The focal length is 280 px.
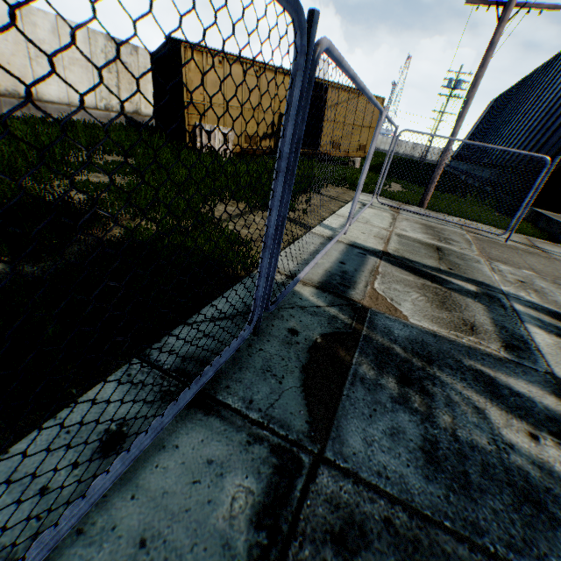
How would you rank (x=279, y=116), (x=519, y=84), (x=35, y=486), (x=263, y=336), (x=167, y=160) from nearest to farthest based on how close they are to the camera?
1. (x=35, y=486)
2. (x=263, y=336)
3. (x=167, y=160)
4. (x=279, y=116)
5. (x=519, y=84)

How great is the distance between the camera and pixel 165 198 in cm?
567

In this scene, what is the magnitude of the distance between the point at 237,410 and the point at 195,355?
58cm

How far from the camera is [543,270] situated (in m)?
6.06

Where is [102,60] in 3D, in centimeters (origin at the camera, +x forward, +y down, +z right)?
(1252, -980, -792)

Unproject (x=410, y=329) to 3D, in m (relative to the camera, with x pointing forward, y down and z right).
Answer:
(3.09, 0.54, 1.44)

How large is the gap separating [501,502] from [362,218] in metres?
6.17

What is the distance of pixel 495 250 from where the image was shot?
22.3 ft

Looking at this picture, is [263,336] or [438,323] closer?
[263,336]

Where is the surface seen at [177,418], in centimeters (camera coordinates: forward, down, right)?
(174, 85, -64)

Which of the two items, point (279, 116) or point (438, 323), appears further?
point (279, 116)

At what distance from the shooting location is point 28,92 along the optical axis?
1.86 feet

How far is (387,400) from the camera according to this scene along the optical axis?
2170 mm

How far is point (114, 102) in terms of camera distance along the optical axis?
44.5ft

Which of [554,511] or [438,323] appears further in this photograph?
[438,323]

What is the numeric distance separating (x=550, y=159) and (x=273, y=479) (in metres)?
19.0

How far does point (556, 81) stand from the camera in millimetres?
20203

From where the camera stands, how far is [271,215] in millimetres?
1893

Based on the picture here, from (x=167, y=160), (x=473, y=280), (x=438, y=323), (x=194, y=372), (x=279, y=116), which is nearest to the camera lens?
(x=194, y=372)

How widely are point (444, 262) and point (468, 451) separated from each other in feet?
13.5

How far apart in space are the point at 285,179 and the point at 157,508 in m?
1.94

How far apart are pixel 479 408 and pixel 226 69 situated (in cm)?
1320

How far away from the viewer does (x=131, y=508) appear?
1319 mm
